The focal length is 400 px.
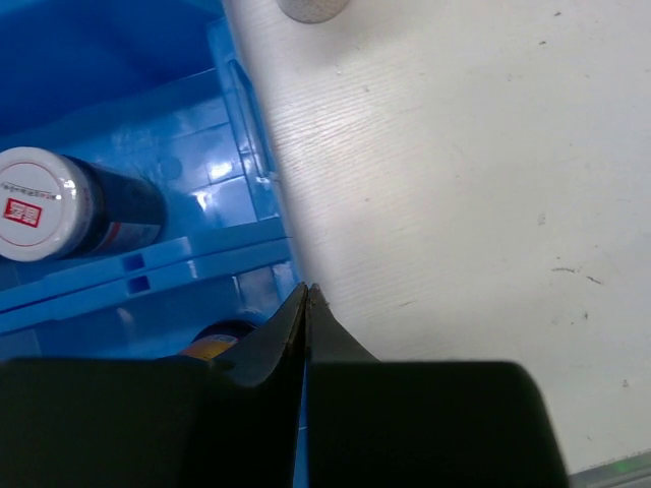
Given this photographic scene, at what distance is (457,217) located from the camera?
285 mm

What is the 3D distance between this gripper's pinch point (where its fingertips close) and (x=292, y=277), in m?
0.09

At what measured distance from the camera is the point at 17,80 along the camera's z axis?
248 mm

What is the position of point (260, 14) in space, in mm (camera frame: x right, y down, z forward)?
(-48, -175, 293)

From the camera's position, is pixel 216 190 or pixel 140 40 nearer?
pixel 140 40

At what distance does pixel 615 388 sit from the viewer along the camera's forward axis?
0.915ft

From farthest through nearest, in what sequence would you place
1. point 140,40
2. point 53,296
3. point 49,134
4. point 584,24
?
point 49,134 → point 584,24 → point 140,40 → point 53,296

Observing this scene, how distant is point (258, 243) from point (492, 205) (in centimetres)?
17.0

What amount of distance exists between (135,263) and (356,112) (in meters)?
0.18

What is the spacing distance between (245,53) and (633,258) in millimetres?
315

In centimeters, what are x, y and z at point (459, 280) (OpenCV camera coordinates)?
(9.6, 2.2, 28.6)

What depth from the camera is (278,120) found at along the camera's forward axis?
29.4 cm

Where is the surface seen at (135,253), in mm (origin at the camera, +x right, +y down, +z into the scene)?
(-92, 2, 191)

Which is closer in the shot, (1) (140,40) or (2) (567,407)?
(1) (140,40)

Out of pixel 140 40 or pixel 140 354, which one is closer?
pixel 140 40

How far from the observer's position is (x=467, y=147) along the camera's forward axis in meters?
0.28

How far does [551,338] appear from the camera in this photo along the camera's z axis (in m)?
0.28

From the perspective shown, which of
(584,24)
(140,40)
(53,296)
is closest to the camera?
(53,296)

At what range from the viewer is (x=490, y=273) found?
0.28 metres

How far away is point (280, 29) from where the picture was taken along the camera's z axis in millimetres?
292

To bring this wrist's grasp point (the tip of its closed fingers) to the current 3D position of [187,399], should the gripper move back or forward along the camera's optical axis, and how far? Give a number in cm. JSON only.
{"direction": "back", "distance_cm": 11.7}

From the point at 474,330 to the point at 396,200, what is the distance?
0.11m

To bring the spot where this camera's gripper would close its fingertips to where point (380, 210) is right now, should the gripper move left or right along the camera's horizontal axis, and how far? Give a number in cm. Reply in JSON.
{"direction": "right", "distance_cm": 4.6}

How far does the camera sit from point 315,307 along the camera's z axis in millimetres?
119

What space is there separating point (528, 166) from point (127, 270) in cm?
26.5

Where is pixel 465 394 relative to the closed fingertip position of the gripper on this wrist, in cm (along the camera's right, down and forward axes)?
(1.8, -0.5, -11.7)

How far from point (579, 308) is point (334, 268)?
17.6cm
